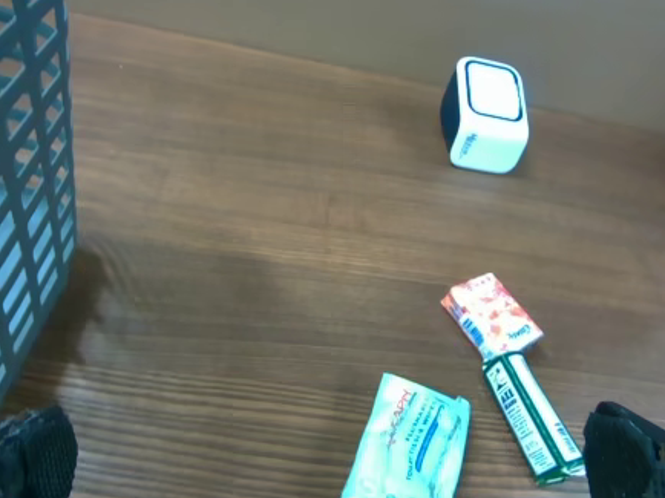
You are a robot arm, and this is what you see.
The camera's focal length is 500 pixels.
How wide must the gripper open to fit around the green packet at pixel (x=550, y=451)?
That'd be about 0.034m.
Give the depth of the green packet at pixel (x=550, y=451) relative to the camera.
0.356m.
